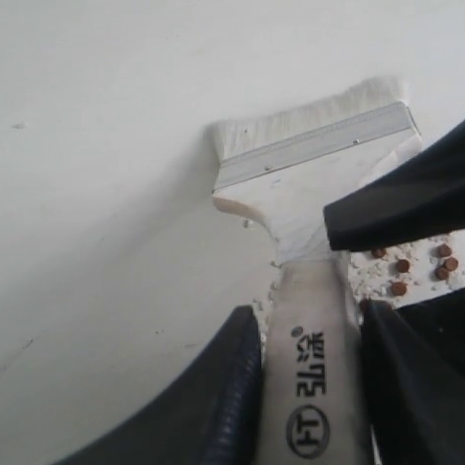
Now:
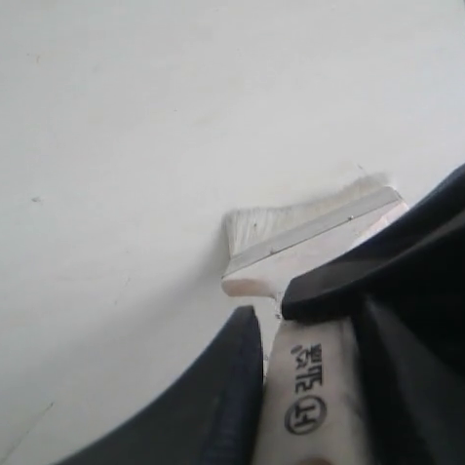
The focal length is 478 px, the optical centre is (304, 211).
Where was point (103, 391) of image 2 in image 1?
[91, 329]
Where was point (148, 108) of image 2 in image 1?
[145, 31]
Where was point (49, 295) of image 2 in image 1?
[34, 227]
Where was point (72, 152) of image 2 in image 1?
[60, 75]
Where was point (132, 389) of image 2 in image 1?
[121, 329]
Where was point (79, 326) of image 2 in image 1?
[66, 261]
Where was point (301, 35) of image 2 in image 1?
out of view
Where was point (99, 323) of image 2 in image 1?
[88, 259]
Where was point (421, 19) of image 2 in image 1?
out of view
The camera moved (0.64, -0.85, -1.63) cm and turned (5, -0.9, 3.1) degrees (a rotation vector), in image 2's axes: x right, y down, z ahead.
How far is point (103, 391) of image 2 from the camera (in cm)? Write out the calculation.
Match in image 1: (91, 329)
Lens distortion: small
With the camera's turn undone = (91, 329) rotated by (-5, 0.9, -3.1) degrees = (102, 385)
Parallax in y = 385 - 391 = -6 px, too small to triangulate
Estimated depth ≈ 24.9 cm
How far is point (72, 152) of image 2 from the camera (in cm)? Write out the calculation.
Match in image 1: (60, 75)
Lens distortion: small
With the camera's turn undone = (60, 75) rotated by (-5, 0.9, -3.1) degrees = (68, 133)
Parallax in y = 133 - 152 = -19 px
Pixels from centre = 133 - 211 = -78 px
Depth = (focal length * move down - pixels from centre * move ahead) / parallax = (478 * (-0.85) - (-78) * (-1.63)) / (-19) = (-406.3 - 127.14) / (-19) = -533.44 / (-19) = 28.1 cm
